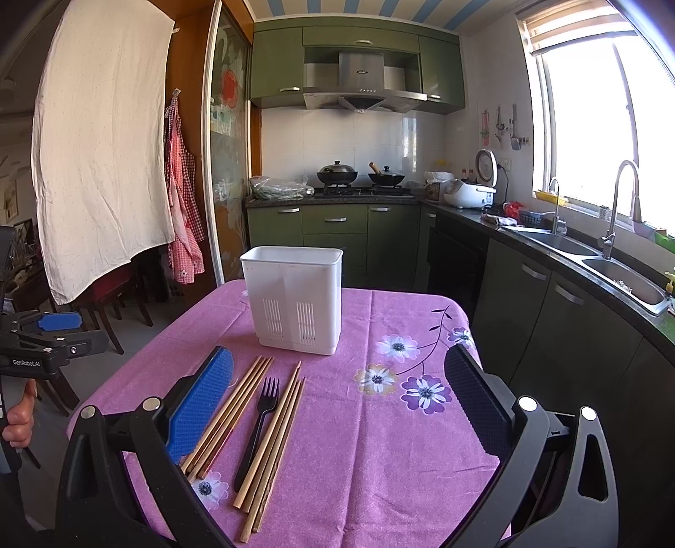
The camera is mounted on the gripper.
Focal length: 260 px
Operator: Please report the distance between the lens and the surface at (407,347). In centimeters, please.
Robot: 41.2
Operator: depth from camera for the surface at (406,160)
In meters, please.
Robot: 2.180
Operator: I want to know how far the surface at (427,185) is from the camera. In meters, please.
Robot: 1.694
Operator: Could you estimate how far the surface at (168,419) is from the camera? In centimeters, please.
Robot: 6.2
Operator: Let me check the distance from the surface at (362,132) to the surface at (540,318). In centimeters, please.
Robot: 206.9
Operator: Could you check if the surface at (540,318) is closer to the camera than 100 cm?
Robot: Yes
